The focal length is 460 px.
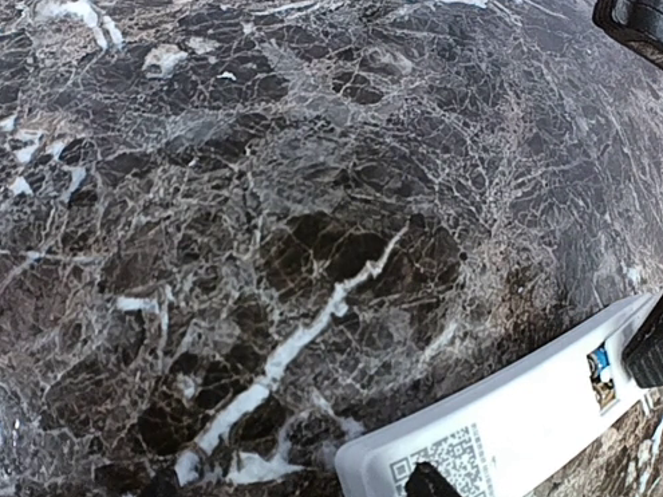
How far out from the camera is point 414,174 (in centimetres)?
15.9

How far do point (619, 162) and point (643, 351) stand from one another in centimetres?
12.9

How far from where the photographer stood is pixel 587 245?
0.184 m

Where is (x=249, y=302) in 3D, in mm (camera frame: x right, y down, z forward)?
(-22, 15, 125)

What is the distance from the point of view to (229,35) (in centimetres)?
15.0

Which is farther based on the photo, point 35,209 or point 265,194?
point 265,194

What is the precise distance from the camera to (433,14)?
0.639ft

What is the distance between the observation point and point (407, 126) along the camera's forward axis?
0.165m

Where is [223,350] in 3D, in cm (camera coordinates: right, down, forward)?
(-2.9, 2.7, 11.8)

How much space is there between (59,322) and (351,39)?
0.476 ft

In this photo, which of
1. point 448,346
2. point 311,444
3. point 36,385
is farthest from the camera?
point 448,346

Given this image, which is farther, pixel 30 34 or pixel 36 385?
pixel 30 34

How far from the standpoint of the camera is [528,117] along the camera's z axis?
0.195m

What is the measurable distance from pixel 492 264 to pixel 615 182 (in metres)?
0.111

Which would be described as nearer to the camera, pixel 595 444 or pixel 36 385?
pixel 36 385

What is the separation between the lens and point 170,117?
13.3 centimetres

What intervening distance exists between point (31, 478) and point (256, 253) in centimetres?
8.9

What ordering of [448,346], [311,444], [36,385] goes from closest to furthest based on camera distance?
[36,385]
[311,444]
[448,346]

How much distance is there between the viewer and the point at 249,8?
157mm

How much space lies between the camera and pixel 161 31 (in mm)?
141

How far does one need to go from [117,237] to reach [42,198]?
26mm

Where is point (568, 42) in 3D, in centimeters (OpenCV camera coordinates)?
(14.9, -12.5, 23.9)

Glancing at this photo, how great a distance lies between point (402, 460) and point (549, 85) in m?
0.199
